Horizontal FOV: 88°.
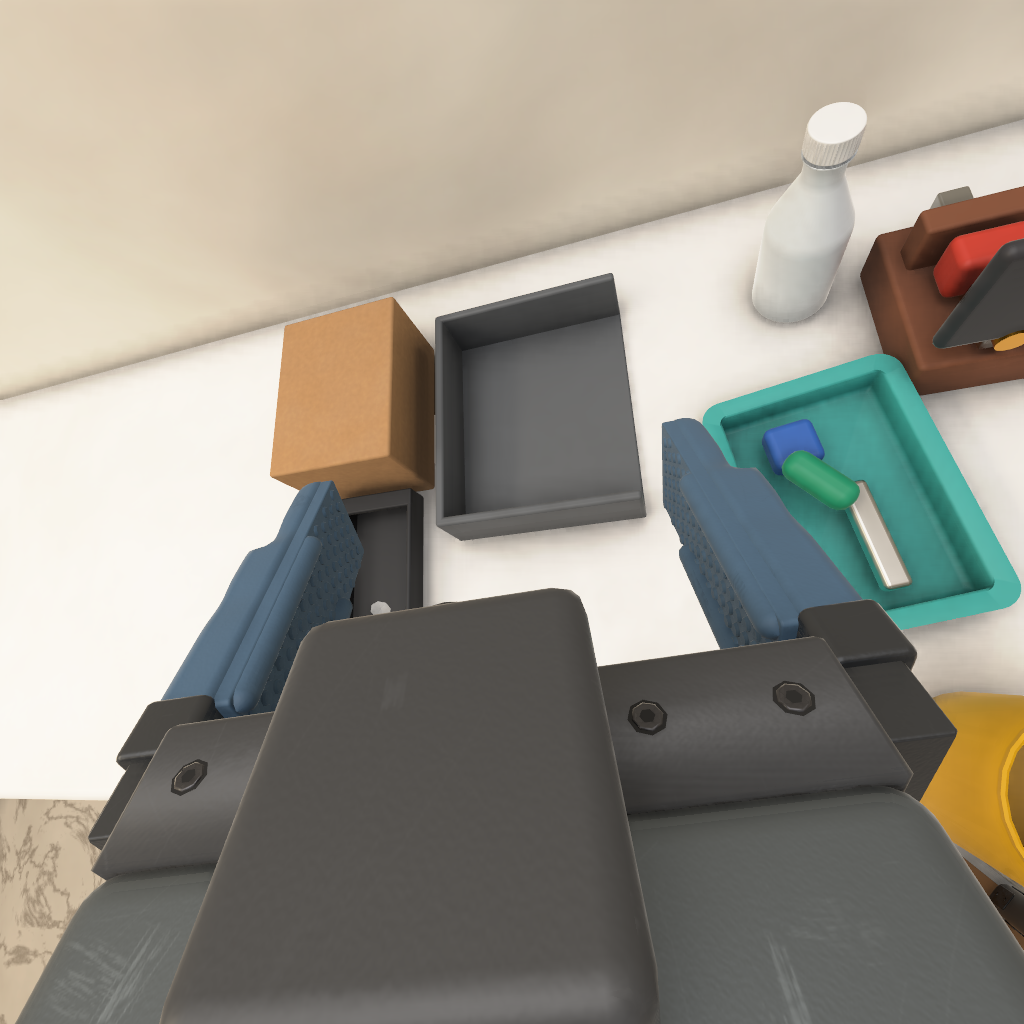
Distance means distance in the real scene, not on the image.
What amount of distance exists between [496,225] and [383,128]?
0.134 metres

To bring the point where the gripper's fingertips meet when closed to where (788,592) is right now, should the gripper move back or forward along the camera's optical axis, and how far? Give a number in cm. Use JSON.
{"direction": "back", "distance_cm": 6.9}

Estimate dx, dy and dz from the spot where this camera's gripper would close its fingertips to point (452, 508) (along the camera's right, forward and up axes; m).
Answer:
(-0.050, 0.306, -0.003)

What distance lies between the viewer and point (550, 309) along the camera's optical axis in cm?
49.2

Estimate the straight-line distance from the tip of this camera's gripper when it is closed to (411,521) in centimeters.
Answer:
33.7

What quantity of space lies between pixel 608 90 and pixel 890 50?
207 mm

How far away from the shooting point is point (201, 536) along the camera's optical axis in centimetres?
58.9

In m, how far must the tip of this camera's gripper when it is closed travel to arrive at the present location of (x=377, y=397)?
0.329

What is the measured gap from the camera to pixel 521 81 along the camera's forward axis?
0.398m

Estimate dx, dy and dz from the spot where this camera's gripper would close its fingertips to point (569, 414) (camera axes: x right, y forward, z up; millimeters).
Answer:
(57, 332, 84)

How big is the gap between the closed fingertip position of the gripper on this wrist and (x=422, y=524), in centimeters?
35.6

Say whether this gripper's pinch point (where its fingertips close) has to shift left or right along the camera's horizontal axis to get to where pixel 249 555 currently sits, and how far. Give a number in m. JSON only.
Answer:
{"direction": "left", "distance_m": 0.061}

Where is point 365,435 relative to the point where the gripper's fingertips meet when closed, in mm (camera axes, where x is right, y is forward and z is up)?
(-121, 288, 58)

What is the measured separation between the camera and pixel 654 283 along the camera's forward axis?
50.7 cm

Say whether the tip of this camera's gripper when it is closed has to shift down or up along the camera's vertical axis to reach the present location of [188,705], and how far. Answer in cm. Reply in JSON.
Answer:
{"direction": "down", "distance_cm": 4.0}

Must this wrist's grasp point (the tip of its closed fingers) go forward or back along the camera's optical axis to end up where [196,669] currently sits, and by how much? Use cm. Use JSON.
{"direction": "back", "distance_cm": 5.8}

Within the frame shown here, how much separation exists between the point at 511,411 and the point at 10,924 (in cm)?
237.4

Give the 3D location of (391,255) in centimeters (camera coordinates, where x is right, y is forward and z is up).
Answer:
(-12.7, 55.3, 27.0)

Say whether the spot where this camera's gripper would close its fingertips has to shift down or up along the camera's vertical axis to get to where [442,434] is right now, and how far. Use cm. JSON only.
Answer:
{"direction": "up", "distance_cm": 6.2}

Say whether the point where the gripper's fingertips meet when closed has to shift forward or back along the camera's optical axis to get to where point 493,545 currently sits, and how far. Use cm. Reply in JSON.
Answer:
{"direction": "forward", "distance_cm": 32.2}
